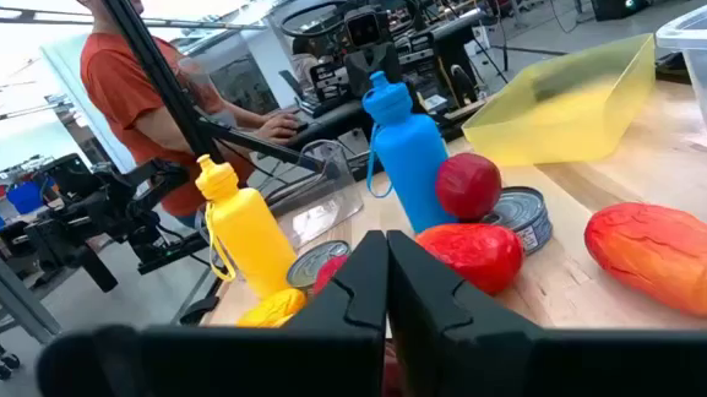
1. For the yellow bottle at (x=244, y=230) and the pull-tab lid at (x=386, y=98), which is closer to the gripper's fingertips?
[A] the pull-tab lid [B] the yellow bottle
A
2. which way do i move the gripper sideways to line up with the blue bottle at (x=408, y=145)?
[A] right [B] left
A
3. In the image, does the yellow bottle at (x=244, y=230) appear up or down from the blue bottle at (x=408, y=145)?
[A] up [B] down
B
